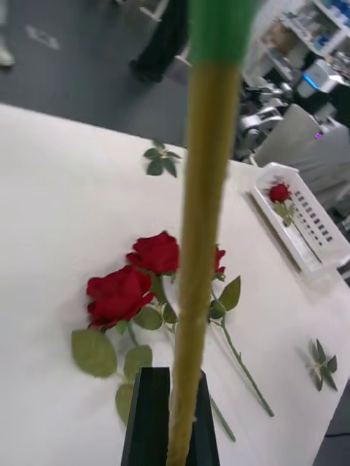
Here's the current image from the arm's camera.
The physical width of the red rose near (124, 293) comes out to eighty-five millimetres.
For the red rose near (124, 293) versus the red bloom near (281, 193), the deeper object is the red bloom.
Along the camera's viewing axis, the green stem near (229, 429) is three hundred ninety-four millimetres out.
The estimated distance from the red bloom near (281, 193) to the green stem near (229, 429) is seven hundred eighty-two millimetres.
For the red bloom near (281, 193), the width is sixty millimetres.
